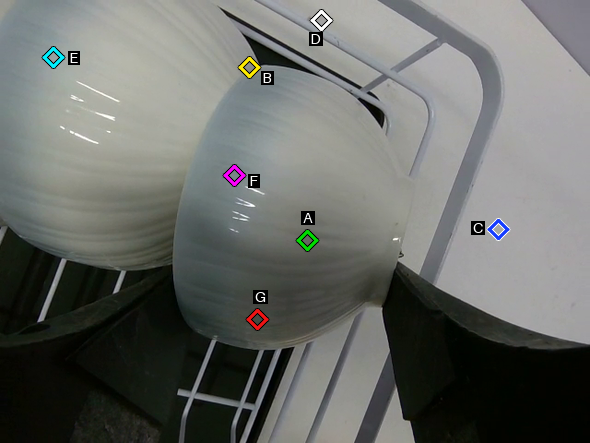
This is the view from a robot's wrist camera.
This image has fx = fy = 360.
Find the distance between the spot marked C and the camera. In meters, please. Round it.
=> 0.35 metres or so.
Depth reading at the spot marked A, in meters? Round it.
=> That's 0.10 metres.
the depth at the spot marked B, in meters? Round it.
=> About 0.13 metres from the camera.
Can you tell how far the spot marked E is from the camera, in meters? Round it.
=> The spot marked E sits about 0.10 metres away.
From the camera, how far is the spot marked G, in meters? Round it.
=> The camera is 0.11 metres from the spot marked G.
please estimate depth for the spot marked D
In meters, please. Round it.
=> Maybe 0.28 metres.
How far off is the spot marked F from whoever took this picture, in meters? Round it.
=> Somewhere near 0.10 metres.
